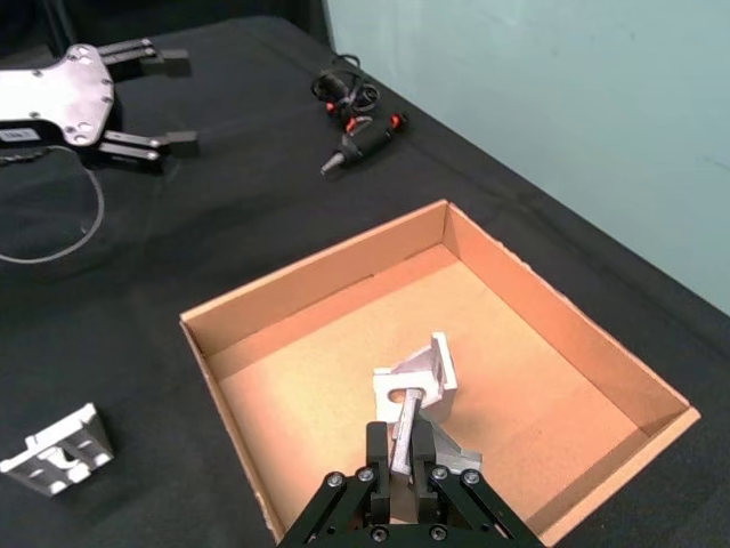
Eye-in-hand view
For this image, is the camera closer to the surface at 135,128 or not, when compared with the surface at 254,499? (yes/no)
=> no
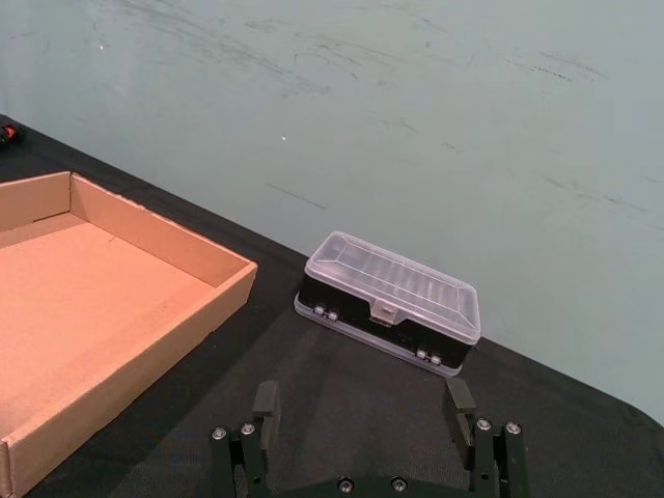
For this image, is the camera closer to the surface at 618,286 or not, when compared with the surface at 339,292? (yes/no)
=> no
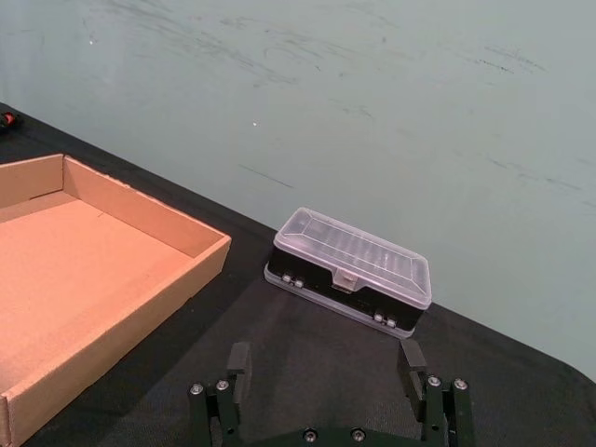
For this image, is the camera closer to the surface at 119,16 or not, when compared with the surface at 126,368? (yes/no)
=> no
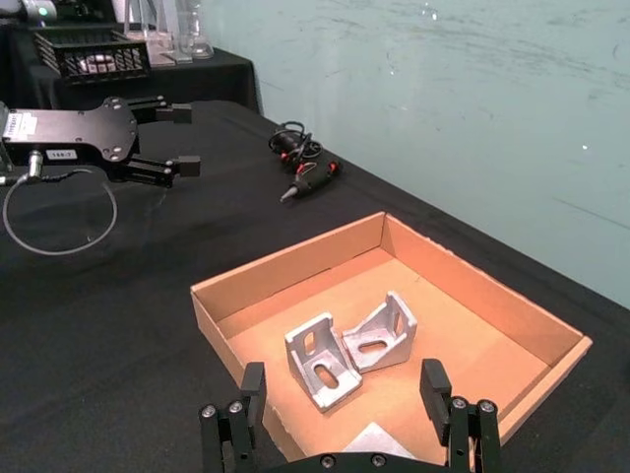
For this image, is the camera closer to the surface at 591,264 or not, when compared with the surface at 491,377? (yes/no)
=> no
